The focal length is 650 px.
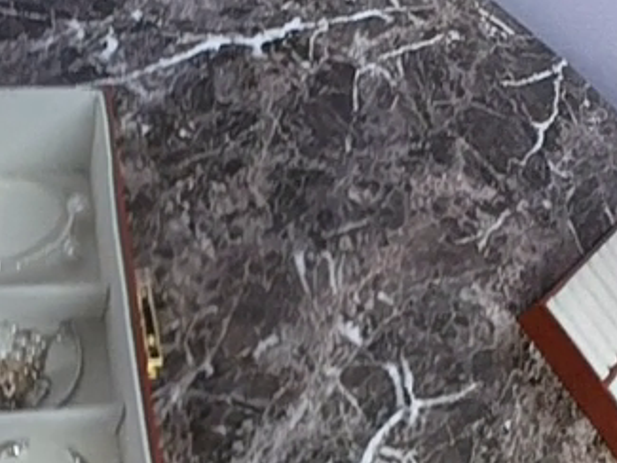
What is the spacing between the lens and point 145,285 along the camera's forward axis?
0.978 feet

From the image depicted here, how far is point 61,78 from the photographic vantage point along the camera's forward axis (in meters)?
0.349

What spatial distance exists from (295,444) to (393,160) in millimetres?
194

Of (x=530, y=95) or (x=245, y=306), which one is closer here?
(x=245, y=306)

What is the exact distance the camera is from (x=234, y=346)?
0.298 m

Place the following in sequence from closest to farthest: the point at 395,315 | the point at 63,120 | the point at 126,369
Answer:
the point at 126,369 → the point at 63,120 → the point at 395,315

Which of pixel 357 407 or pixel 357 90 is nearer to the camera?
pixel 357 407

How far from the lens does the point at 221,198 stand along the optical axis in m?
0.341

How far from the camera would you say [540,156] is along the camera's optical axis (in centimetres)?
46.7

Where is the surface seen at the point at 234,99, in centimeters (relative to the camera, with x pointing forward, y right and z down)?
(38.6, -4.3, -7.9)

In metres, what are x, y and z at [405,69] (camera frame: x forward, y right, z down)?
(0.465, 0.073, -0.117)

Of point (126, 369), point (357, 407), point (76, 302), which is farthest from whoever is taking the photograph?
point (357, 407)

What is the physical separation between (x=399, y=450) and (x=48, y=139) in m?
0.222

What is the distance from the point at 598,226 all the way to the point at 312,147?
226mm

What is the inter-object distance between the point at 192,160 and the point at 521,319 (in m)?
0.209

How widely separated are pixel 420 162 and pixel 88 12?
23.4 centimetres

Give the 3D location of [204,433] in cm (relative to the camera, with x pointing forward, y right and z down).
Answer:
(27.0, -4.3, 8.7)

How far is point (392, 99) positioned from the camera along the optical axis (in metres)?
0.439

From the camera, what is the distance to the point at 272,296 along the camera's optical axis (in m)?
0.320

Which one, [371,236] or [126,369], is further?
[371,236]

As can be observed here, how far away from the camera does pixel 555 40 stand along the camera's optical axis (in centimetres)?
63.5

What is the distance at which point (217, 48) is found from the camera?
0.408 meters

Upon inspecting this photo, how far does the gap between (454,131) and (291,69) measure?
120 mm
